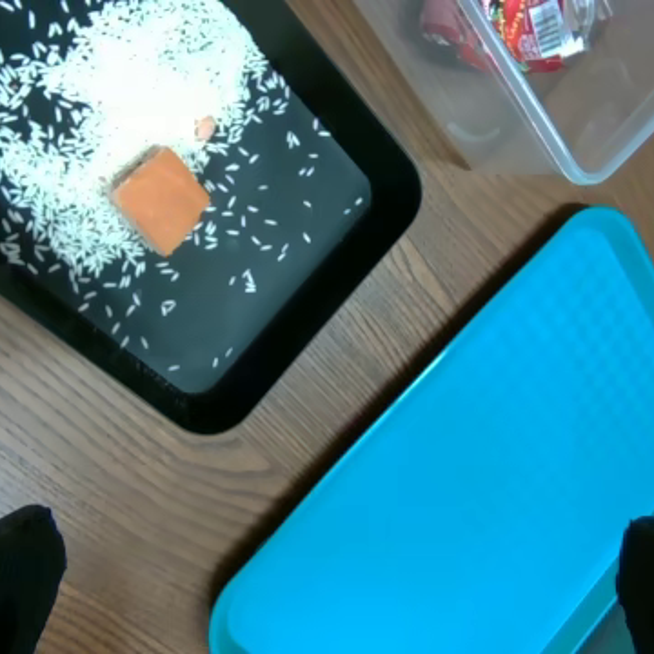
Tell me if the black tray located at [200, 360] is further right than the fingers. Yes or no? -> no
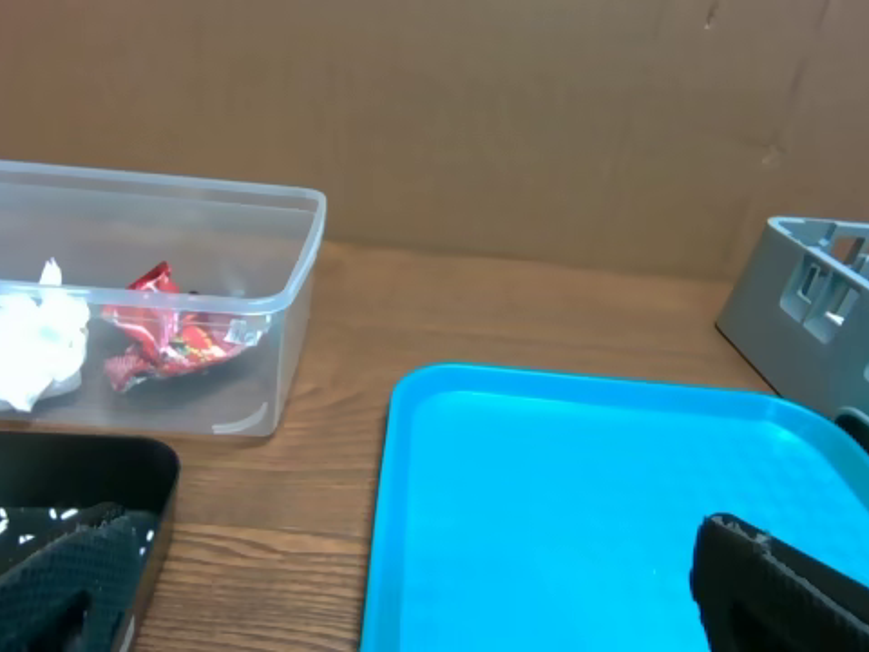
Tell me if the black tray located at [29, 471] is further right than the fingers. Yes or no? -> no
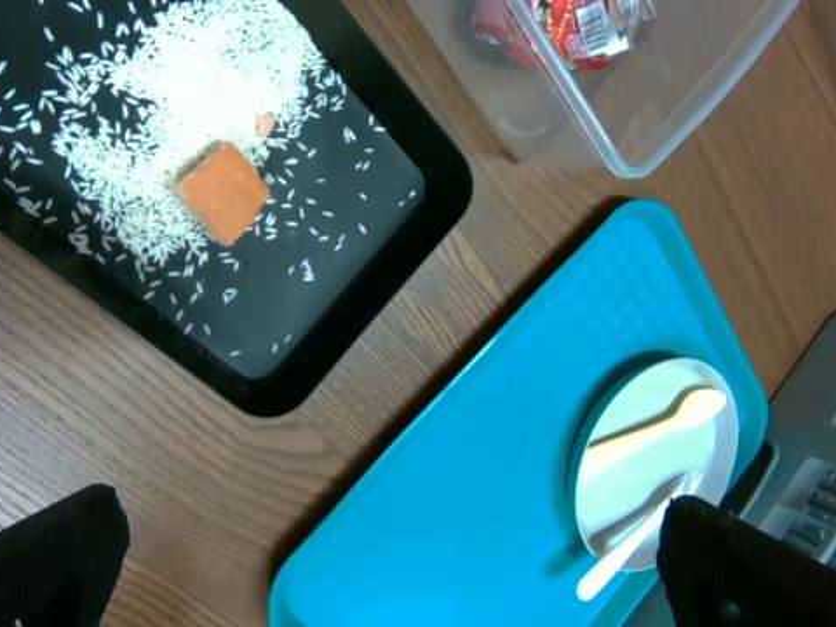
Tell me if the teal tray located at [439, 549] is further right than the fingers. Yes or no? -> yes
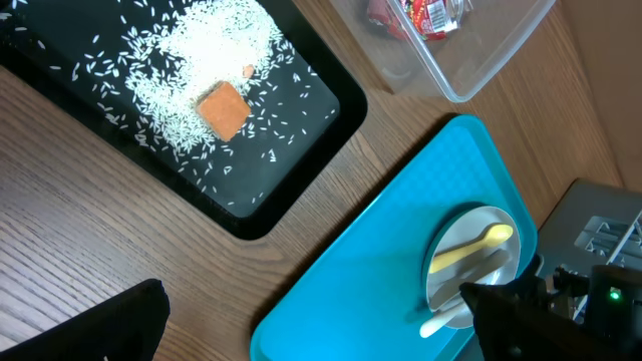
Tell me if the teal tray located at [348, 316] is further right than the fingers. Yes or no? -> yes
